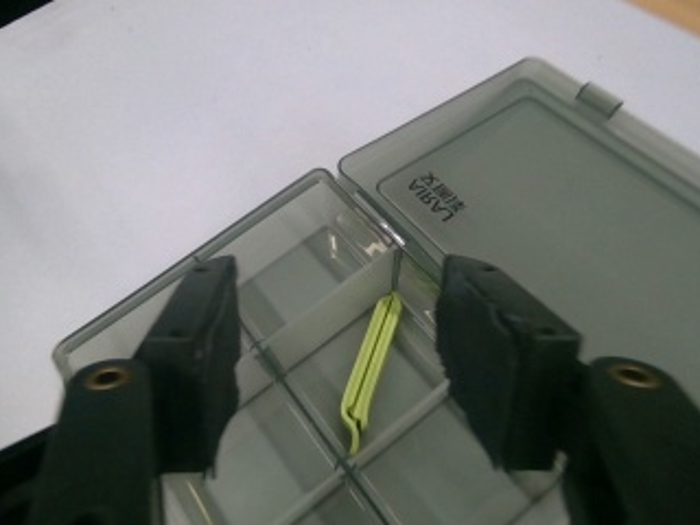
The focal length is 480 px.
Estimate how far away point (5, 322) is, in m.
0.234
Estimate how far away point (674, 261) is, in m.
0.197
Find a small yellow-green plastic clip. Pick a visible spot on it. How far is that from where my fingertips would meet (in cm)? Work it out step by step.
Where the fingertips would meet: at (334, 290), depth ≈ 11.2 cm
Small yellow-green plastic clip: at (377, 344), depth ≈ 19.8 cm
Ahead = object depth − fingertip depth = 19.8 − 11.2 = 8.6 cm
Right of the fingertips ≈ 2.5 cm
Down from the fingertips ≈ 2.8 cm
Straight-line distance = √(ahead² + right² + down²) = √(8.6² + 2.5² + 2.8²) = 9.4 cm
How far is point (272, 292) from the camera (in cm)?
22.1
